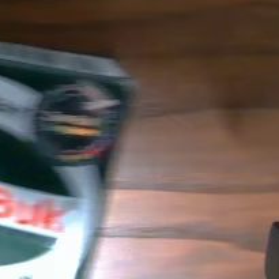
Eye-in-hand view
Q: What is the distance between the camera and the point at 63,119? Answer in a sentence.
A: The point at 63,119 has a depth from the camera of 0.087 m.
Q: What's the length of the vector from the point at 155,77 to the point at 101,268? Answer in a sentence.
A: distance from the point at 155,77 to the point at 101,268 is roughly 0.058 m
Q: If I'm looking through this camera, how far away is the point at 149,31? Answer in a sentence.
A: The picture puts the point at 149,31 at a depth of 0.111 m.
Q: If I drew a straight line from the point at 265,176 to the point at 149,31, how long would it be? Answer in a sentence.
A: Between the point at 265,176 and the point at 149,31, the distance is 0.055 m.
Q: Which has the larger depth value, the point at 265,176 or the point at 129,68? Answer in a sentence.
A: Between the point at 265,176 and the point at 129,68, the object deeper in the scene is the point at 265,176.
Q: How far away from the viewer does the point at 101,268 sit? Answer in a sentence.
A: The point at 101,268 sits 0.131 m from the camera.
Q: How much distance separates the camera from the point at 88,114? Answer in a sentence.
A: The z-distance from the camera to the point at 88,114 is 0.089 m.
